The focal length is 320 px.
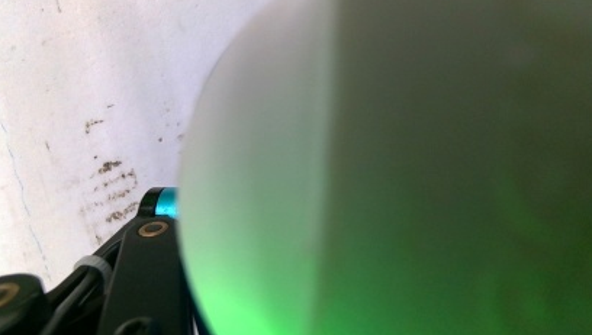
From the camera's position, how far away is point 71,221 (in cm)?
21.4

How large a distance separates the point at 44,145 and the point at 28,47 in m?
0.07

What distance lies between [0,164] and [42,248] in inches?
2.65

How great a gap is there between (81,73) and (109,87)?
24 millimetres

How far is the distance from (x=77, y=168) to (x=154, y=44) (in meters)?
0.10

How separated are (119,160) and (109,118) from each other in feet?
0.10

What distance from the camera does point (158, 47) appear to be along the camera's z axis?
0.750 ft

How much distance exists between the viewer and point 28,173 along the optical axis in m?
0.22

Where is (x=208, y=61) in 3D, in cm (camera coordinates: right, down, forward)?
(-6.4, -7.7, 22.8)

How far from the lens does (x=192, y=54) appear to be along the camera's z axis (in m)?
0.23

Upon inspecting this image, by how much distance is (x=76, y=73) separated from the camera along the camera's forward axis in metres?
0.23

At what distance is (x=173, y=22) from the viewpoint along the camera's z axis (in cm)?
23.1

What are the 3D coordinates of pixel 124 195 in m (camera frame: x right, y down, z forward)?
(-0.119, 0.019, 0.217)

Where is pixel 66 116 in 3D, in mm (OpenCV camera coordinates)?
(-165, -36, 222)

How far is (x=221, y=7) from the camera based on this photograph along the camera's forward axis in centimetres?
23.2

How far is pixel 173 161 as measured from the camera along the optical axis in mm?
220

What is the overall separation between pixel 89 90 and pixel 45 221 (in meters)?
0.10

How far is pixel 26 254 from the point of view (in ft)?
0.69
